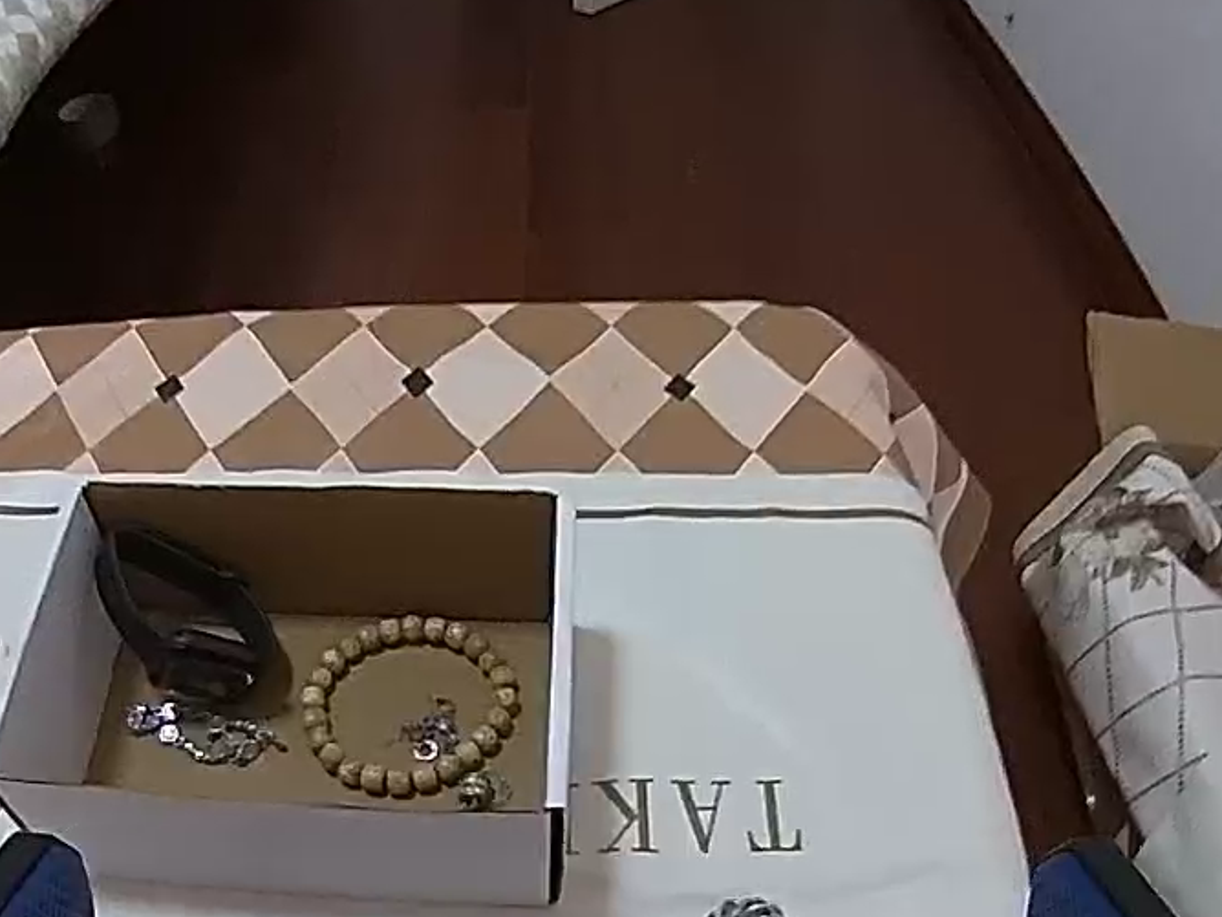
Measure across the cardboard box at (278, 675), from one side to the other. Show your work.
True size ≈ 14.2 cm
Edges: (268, 892), (288, 481)
Apparent size = √((288 - 268)² + (892 - 481)²) = 411 px
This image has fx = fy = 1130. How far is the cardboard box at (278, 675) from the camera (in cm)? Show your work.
Depth = focal length × true size / apparent size = 1130 × 14.2 / 411 = 39.0 cm
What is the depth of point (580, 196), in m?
1.411
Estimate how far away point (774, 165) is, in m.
1.475
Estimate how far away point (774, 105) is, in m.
1.591
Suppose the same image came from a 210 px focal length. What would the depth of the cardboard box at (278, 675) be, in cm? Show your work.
Depth = focal length × true size / apparent size = 210 × 14.2 / 411 = 7.3 cm
